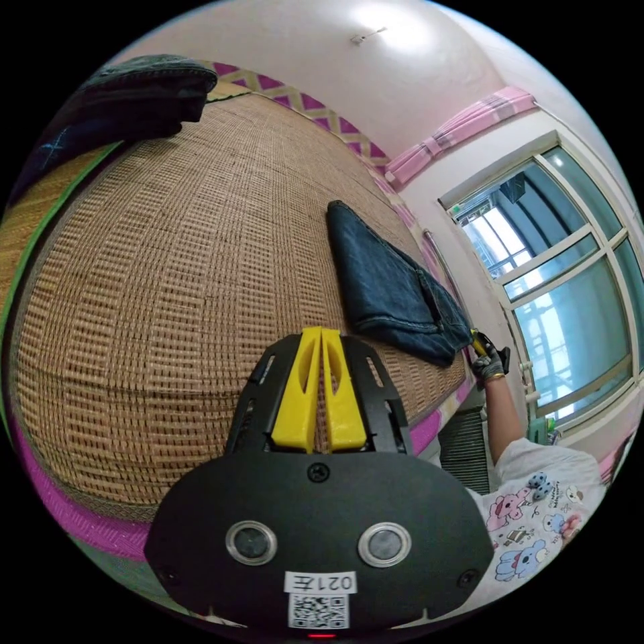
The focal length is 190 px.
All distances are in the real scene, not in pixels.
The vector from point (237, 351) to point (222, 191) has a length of 19.9 centimetres.
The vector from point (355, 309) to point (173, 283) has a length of 18.9 centimetres.
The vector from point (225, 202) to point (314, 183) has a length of 24.3 centimetres.
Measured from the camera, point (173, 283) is 11.5 centimetres away.
